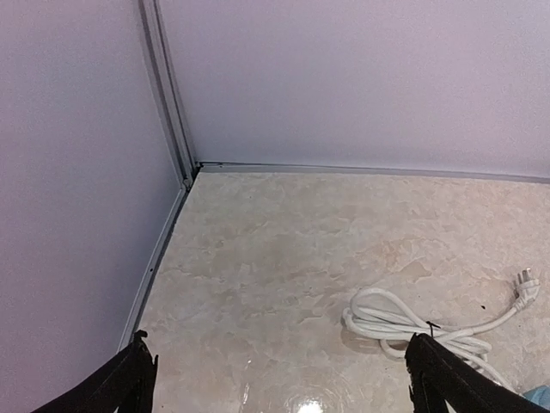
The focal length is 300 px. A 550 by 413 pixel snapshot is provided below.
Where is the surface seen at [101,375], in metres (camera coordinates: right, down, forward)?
(-0.049, 0.048, 0.067)

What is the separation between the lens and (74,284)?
265 millimetres

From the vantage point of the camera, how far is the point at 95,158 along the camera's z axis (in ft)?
1.004

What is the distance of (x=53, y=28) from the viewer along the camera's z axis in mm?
204

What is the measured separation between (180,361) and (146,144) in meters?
0.307

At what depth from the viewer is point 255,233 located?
1.352ft

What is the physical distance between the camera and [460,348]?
0.263 metres

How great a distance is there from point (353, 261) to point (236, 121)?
297 millimetres

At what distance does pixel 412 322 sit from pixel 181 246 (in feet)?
1.012

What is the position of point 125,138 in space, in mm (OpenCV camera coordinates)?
(-202, -91, 365)

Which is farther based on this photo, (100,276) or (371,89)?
(371,89)

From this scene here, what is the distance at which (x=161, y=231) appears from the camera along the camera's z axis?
45.9cm

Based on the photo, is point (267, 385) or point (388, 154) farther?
point (388, 154)

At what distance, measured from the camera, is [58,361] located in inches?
8.74

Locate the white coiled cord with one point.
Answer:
(404,323)

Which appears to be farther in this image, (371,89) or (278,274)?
(371,89)

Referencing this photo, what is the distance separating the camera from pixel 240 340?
30.3 centimetres

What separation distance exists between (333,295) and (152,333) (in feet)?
0.704
